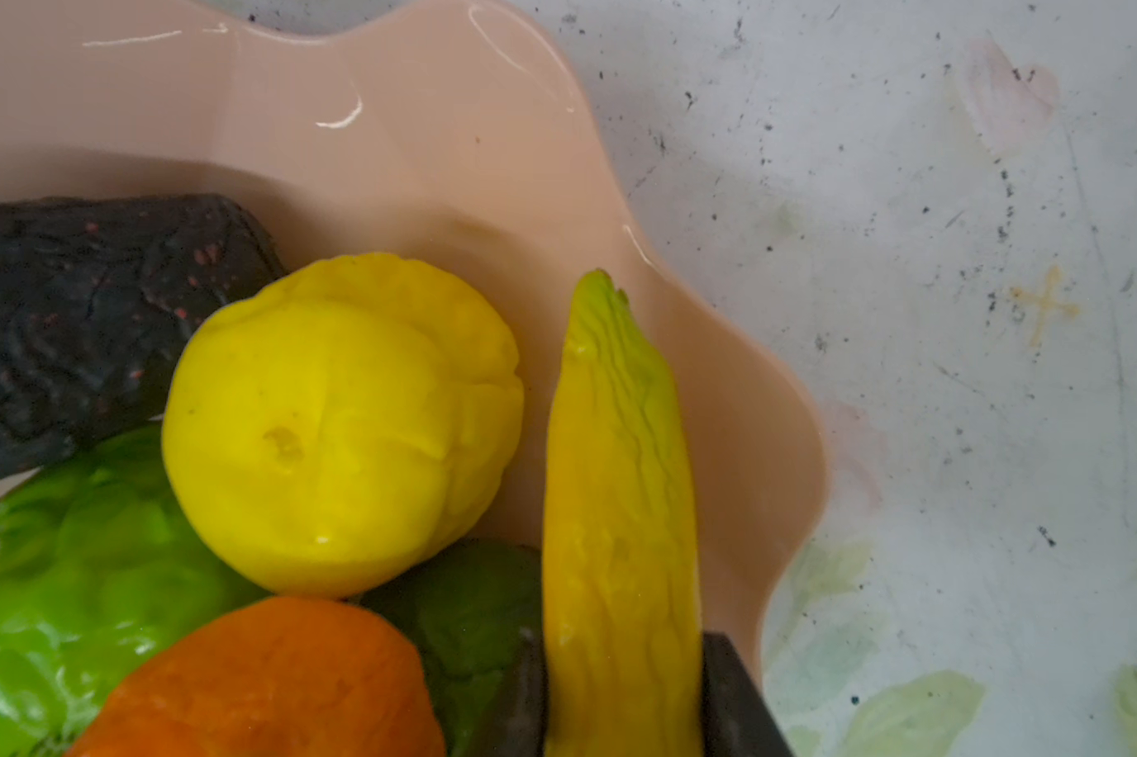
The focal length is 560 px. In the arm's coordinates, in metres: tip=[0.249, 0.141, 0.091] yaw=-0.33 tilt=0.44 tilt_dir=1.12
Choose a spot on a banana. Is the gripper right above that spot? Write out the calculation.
Banana: pixel (619, 494)
Going straight down, the gripper lands at: (617, 667)
Offset right in the picture ≈ 0.000 m
Offset up in the picture ≈ 0.028 m
Picture right, in the arm's axes = (cos(yaw), sin(yaw)) = (cos(-0.33), sin(-0.33)) = (0.946, -0.324)
Picture up, in the arm's axes = (-sin(yaw), cos(yaw)) = (0.324, 0.946)
Move = offset right × picture right + offset up × picture up = 0.000 × (0.946, -0.324) + 0.028 × (0.324, 0.946) = (0.009, 0.026) m
Goal = tip + move = (0.249, 0.141) + (0.009, 0.026) = (0.258, 0.167) m
Length of the move = √(0.009² + 0.026²) = 0.028 m
Lined up (within 0.02 m)? 0.028 ≥ 0.02, so no
